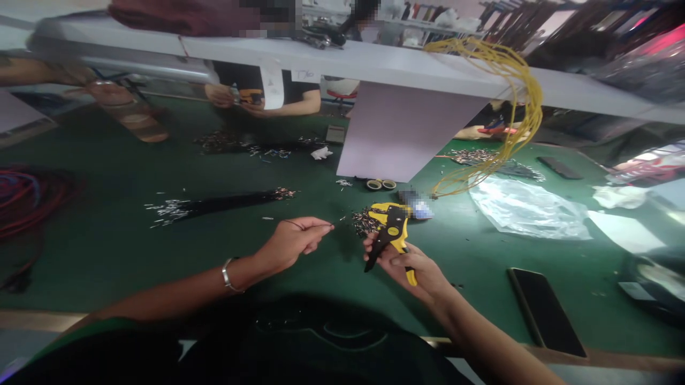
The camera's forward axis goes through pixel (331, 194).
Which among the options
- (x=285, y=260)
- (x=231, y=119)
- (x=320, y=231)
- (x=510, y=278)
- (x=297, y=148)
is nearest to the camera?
(x=285, y=260)

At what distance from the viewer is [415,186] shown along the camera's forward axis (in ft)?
1.786

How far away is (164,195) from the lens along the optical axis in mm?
435

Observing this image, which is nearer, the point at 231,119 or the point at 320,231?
the point at 320,231

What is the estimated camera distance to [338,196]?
48.0cm

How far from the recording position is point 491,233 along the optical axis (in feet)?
1.523

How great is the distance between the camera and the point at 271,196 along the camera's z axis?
1.513ft

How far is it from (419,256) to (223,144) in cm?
69.3

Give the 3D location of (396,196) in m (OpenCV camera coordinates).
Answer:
(0.193, 0.007, 0.506)

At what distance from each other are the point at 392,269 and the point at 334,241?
139mm

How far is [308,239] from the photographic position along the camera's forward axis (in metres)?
0.259

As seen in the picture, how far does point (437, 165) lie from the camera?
0.641 m

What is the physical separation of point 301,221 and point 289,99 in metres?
0.713

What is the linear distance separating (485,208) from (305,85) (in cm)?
93.1

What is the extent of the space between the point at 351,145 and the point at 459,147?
1.989 feet

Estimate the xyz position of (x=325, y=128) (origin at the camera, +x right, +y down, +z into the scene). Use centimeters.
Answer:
(-2.9, -37.1, 71.7)

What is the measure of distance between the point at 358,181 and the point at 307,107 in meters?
0.506

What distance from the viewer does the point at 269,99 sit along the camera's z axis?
0.222m

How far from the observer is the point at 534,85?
19.1 centimetres

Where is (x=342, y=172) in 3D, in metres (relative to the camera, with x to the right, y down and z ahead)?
(0.031, -0.087, 0.517)

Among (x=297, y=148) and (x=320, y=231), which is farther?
(x=297, y=148)

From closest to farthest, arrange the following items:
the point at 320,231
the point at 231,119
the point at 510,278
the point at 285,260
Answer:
the point at 285,260, the point at 320,231, the point at 510,278, the point at 231,119
